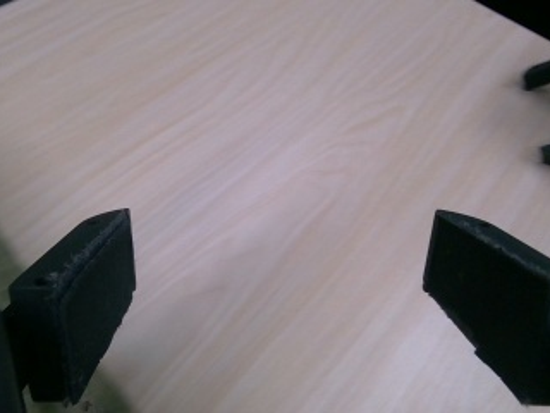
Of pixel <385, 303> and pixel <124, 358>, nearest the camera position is pixel <124, 358>.
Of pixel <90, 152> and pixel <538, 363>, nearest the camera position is pixel <538, 363>.
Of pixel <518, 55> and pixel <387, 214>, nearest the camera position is pixel <387, 214>.
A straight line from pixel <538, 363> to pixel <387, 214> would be 23.9 centimetres long.
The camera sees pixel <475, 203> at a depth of 32.3 centimetres.
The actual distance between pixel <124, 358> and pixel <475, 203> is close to 29.5 centimetres.
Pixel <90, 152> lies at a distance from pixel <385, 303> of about 25.6 centimetres.
